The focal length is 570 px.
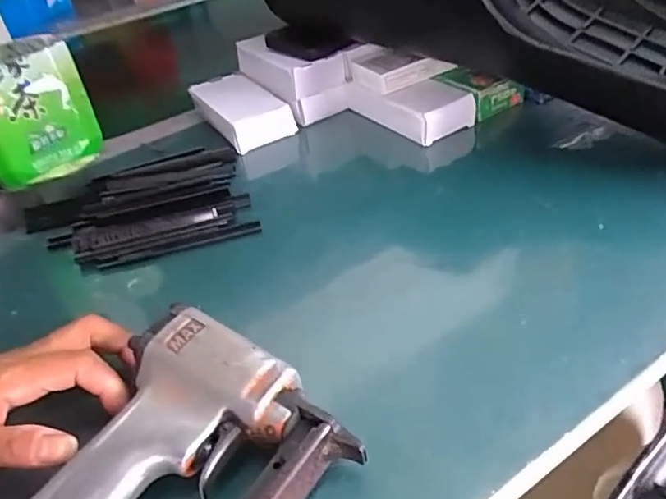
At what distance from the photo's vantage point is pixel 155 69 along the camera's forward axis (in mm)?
1667

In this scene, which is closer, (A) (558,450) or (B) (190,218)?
(A) (558,450)

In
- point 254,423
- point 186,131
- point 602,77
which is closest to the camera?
point 254,423

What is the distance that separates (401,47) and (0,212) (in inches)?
16.82

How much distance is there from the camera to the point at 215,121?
1.930 ft

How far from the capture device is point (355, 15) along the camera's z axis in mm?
541

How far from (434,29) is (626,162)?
201 mm

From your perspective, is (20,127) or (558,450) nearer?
(558,450)

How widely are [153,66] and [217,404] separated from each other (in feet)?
5.15

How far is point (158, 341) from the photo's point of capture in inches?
12.20

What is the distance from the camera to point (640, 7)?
1.593 feet

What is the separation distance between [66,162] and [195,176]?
11.2cm

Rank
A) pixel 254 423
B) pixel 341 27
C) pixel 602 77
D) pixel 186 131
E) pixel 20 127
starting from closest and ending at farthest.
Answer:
pixel 254 423 < pixel 602 77 < pixel 20 127 < pixel 341 27 < pixel 186 131

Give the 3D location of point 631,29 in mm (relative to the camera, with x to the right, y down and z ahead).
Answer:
(250, -185, 478)

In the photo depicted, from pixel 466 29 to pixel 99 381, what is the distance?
395 millimetres

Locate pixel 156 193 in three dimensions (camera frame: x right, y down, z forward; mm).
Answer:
(-157, -50, 508)

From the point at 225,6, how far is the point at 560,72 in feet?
3.65

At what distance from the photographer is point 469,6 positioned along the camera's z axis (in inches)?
17.93

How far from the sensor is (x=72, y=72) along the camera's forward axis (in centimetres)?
48.8

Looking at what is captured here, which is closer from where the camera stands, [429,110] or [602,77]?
[602,77]

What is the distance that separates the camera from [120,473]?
266 mm

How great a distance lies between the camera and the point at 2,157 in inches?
18.68

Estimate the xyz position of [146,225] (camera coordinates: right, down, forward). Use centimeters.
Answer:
(-15.2, -2.0, 46.4)
